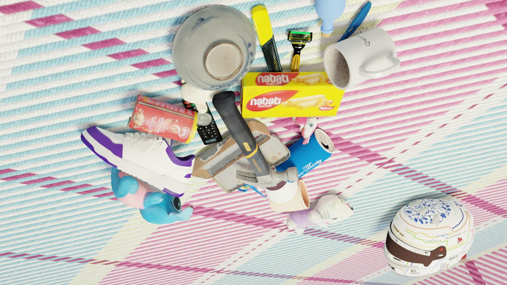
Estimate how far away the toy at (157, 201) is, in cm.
84.6
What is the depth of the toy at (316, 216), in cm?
119.0
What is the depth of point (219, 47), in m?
0.58
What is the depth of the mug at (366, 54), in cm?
64.2
